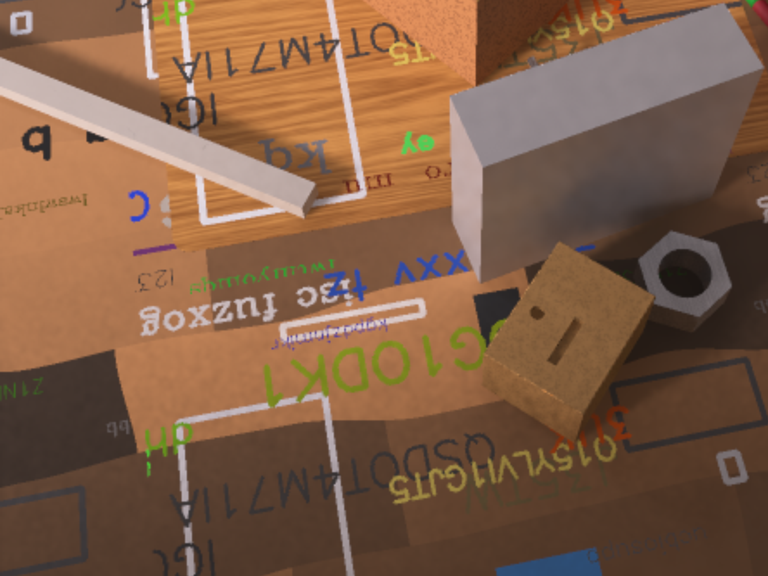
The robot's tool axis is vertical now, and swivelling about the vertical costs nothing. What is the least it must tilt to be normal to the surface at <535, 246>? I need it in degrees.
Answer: 90
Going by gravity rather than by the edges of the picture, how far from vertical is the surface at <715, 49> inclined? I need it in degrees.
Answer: 90
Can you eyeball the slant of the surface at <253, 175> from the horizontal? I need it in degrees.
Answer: 1
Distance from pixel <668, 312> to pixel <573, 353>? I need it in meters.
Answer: 0.062
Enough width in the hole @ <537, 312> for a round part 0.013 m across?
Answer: No
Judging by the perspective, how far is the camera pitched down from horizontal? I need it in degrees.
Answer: 67
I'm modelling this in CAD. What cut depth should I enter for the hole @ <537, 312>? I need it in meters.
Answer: 0.003
